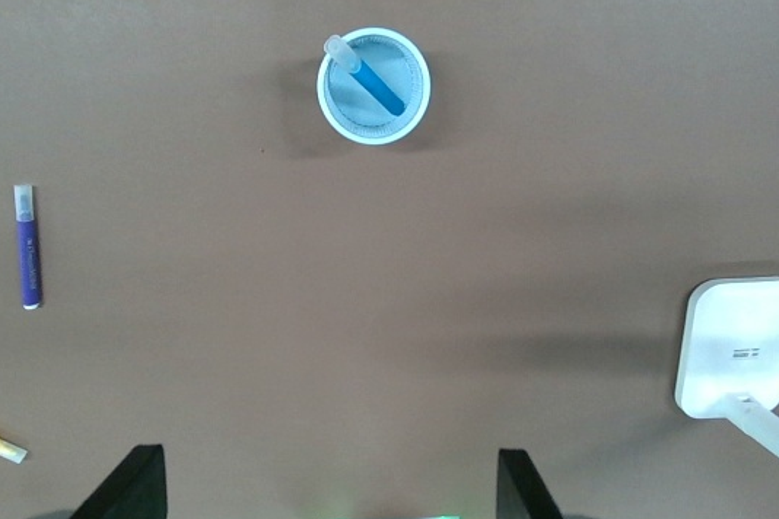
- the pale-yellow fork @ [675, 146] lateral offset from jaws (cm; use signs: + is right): not in frame
- vertical aim offset for the bright blue marker @ [374, 82], gripper frame (cm; count down as positive): -17.1
